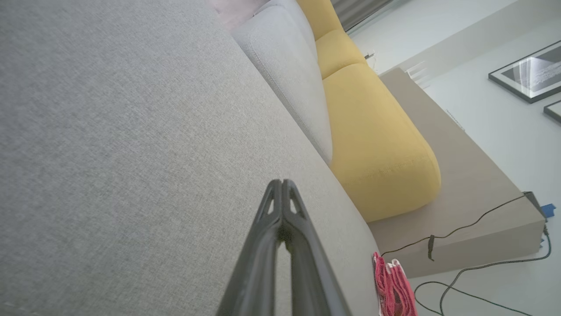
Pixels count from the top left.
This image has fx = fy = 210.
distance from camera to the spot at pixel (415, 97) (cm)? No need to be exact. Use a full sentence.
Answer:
The range from the camera to the spot at pixel (415, 97) is 140 cm.
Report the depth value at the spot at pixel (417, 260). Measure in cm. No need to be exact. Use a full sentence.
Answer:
From where the picture was taken, the spot at pixel (417, 260) is about 85 cm away.
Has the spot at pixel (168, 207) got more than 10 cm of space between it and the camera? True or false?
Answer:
True
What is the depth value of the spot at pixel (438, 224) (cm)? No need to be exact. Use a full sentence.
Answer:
The z-distance from the camera to the spot at pixel (438, 224) is 83 cm.
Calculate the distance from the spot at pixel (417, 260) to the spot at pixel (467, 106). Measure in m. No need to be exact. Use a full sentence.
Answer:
The Euclidean distance from the spot at pixel (417, 260) to the spot at pixel (467, 106) measures 1.21 m.
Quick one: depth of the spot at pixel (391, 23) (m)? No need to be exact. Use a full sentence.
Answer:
The distance between the lens and the spot at pixel (391, 23) is 2.41 m.
